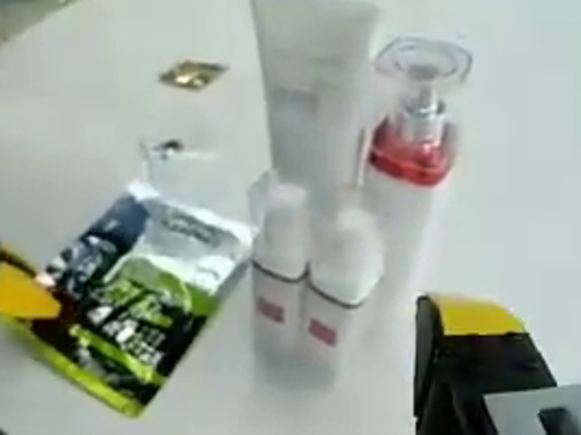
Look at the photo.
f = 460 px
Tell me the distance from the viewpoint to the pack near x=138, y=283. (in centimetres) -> 30.0 centimeters
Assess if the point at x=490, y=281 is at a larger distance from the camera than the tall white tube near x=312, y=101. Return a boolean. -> true
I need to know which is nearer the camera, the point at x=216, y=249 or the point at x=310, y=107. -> the point at x=310, y=107
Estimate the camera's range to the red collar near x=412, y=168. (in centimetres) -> 19.2 centimeters
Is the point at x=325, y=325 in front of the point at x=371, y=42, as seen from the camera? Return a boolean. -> false
